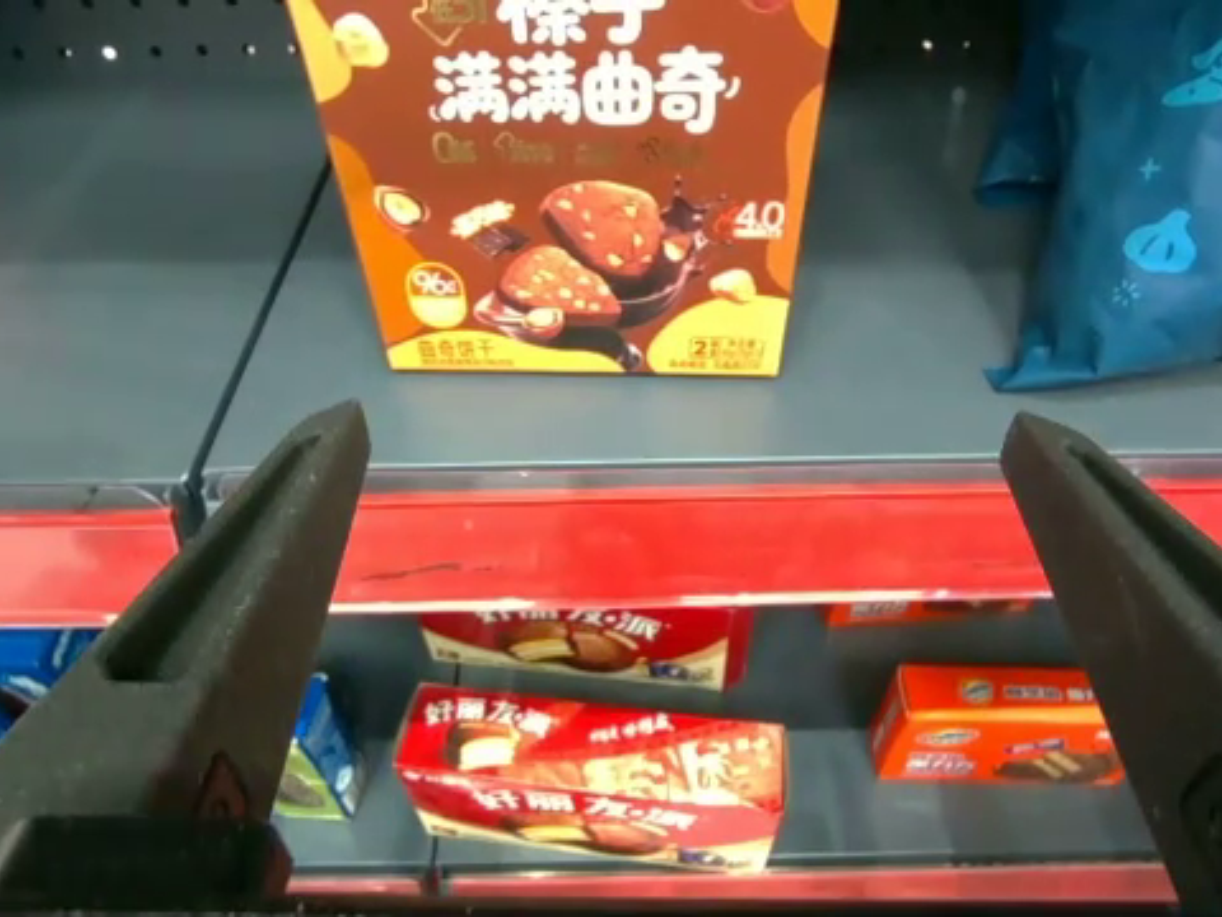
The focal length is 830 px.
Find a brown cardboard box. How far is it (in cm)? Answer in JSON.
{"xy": [574, 179], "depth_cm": 23.2}
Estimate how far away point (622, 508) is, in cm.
25.5
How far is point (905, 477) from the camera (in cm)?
26.4
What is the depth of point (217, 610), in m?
0.083
